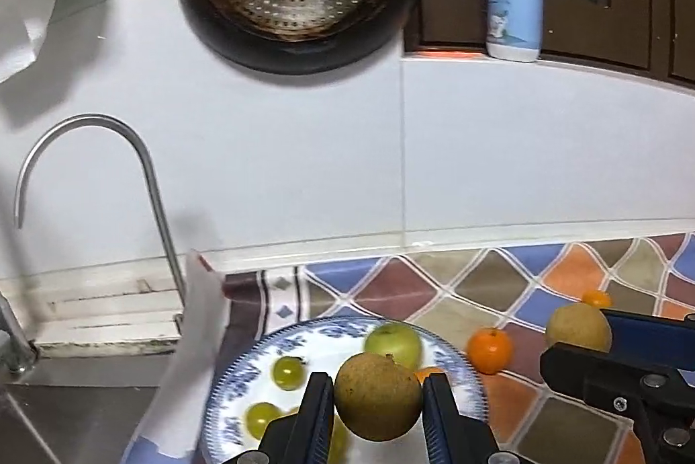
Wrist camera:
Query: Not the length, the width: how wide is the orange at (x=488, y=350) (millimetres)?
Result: 40
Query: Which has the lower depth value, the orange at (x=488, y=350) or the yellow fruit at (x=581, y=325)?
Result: yellow fruit
